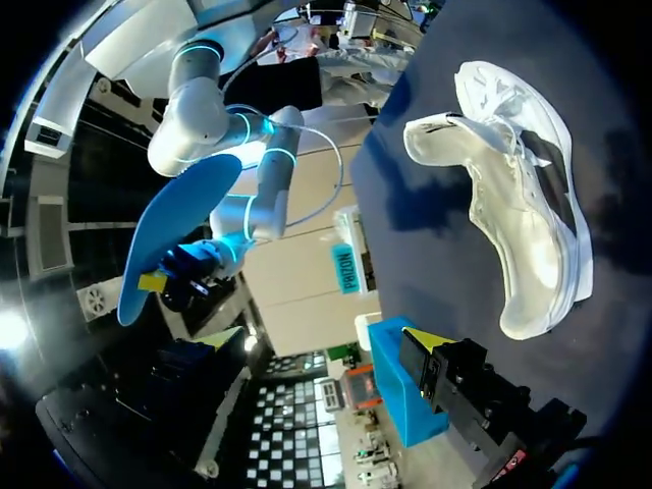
> Please identify which of point (x=403, y=261) and point (x=302, y=259) is nearest the camera.
point (x=403, y=261)
> need distance point (x=302, y=259) to point (x=436, y=204)
Answer in feet. Leave out the unit.
6.7
> If you stretched a string from point (x=310, y=321) straight to point (x=169, y=328), how long would it be (feet)? Leave out the unit.
16.1
> Could you tell me how far apart point (x=315, y=404) and point (x=403, y=261) really are (feet)? Leave out the unit.
22.6
> Along the viewing direction, how far away is point (x=310, y=321) (feet)? Leave out the unit.
8.4
> In this picture, how far from the camera is point (x=436, y=204) (feet)? Leave out the unit.
1.3
